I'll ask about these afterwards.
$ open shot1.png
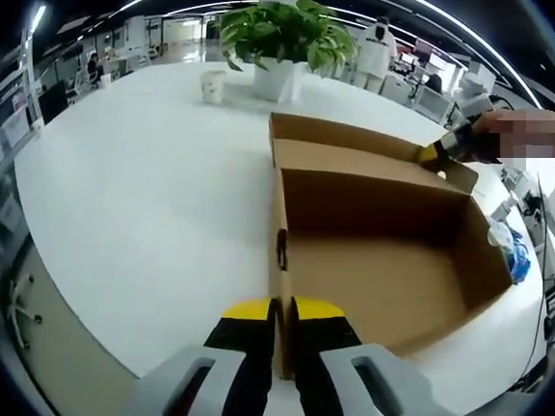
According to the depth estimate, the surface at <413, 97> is 222.7cm from the camera.
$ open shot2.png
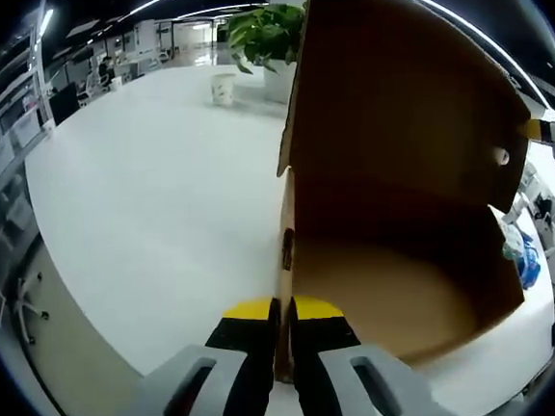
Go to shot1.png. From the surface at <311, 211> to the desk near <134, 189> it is 25.3cm.
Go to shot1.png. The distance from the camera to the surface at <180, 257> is 19.5cm.
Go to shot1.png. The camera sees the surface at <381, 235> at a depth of 23.6cm.
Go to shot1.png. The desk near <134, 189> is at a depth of 24.8cm.
